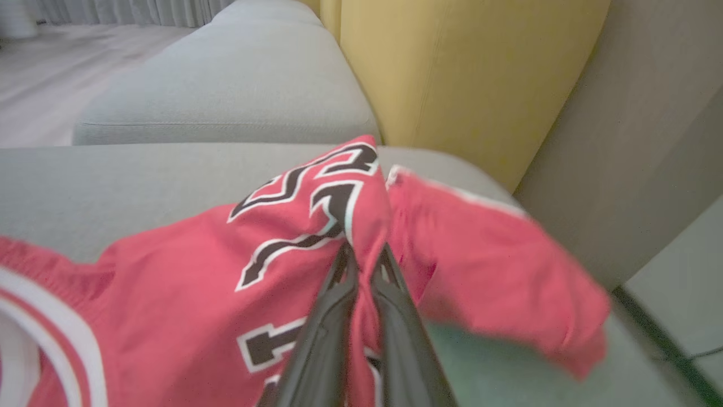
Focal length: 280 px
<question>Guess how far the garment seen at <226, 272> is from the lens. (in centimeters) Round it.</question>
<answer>Its depth is about 11 cm.</answer>
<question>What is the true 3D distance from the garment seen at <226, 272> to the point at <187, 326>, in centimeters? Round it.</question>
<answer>About 2 cm apart.</answer>
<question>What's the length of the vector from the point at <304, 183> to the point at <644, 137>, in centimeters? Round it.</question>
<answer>Close to 58 cm.</answer>
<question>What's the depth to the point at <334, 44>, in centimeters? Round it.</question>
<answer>Somewhere near 100 cm.</answer>
